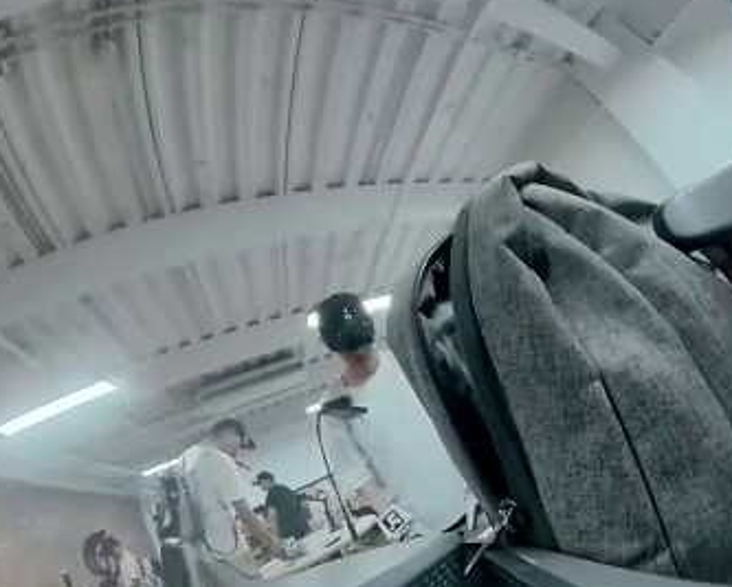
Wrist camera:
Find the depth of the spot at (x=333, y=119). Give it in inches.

83.7 inches

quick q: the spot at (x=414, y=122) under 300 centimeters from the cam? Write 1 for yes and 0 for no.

1

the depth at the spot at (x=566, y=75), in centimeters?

219.3 centimeters

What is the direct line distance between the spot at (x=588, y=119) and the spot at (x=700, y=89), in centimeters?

95.6 centimeters

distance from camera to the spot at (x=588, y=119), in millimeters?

2190 millimeters

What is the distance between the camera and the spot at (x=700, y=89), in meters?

1.258 meters

